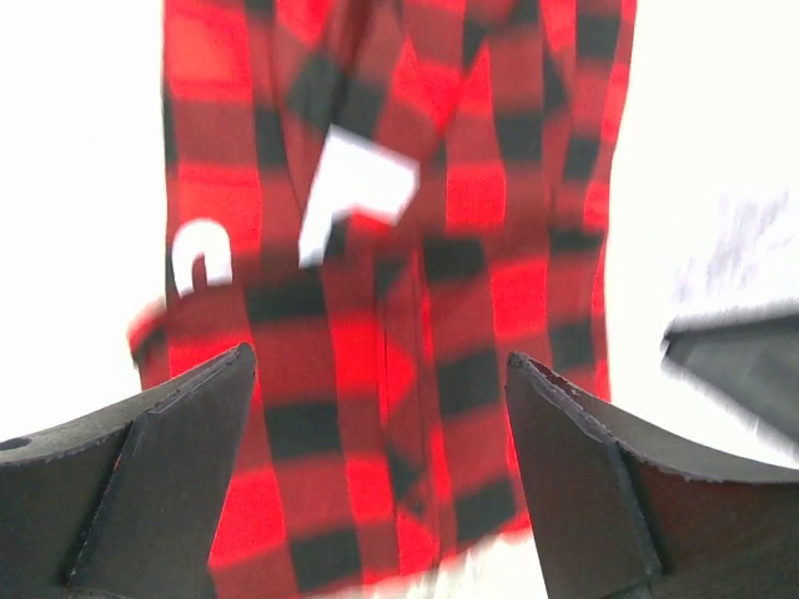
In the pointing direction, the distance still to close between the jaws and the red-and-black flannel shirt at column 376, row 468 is 1.9 centimeters.
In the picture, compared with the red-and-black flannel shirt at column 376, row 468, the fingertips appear higher.
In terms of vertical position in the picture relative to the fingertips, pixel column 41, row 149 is further up.
